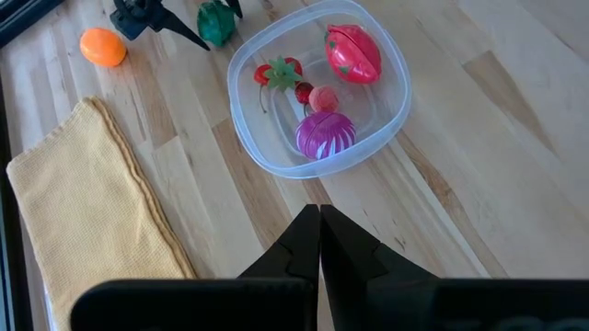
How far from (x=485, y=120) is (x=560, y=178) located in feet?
0.234

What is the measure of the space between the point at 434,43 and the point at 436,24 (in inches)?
0.83

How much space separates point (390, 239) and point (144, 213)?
0.257 meters

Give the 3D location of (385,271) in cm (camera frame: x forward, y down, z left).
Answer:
(6.0, 2.1, -1.8)

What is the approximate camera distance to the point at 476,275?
0.236 m

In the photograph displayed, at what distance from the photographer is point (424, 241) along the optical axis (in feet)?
0.821

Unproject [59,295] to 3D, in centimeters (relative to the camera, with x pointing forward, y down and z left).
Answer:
(33.4, 14.4, 26.9)

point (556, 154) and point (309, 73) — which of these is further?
point (309, 73)

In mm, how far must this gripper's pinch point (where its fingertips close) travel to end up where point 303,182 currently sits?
180

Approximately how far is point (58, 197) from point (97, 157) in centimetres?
7.2

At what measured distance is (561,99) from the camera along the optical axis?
0.244 meters

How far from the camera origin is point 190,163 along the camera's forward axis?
0.330 m

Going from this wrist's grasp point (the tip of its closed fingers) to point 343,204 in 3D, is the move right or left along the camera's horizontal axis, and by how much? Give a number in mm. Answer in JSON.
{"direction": "right", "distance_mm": 33}

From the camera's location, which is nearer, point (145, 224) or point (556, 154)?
point (556, 154)

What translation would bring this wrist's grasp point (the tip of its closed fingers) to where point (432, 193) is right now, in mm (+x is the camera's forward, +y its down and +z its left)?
(147, 2, -107)

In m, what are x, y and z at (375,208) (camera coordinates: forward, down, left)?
(0.267, 0.035, -0.070)

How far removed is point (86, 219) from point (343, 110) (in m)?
0.324

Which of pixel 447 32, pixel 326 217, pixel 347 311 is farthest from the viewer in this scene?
pixel 447 32

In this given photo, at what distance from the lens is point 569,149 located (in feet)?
0.774

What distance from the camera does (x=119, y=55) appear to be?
1.286 feet

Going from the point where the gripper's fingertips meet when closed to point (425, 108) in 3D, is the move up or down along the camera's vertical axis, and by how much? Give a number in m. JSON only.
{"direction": "up", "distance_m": 0.075}

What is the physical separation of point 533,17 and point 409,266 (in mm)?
314

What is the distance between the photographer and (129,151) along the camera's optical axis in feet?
1.169

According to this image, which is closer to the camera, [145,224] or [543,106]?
[543,106]

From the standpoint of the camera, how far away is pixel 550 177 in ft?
0.773

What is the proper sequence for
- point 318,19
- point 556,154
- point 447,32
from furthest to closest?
point 318,19 > point 447,32 > point 556,154

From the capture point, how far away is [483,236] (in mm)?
239
